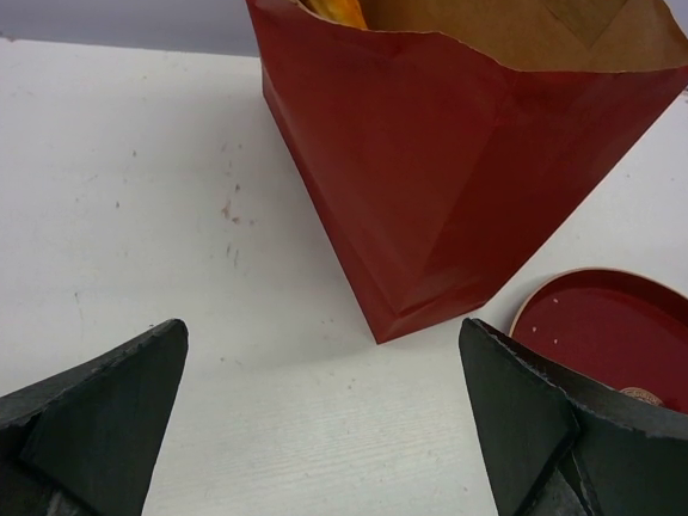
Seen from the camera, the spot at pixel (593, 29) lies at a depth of 29.4 centimetres.
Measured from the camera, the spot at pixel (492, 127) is 20.7 centimetres away.
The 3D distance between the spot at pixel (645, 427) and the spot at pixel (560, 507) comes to 2.5 centimetres.
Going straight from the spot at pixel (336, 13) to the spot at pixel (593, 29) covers 21.1 centimetres.
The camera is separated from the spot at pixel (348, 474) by 33.9 centimetres.
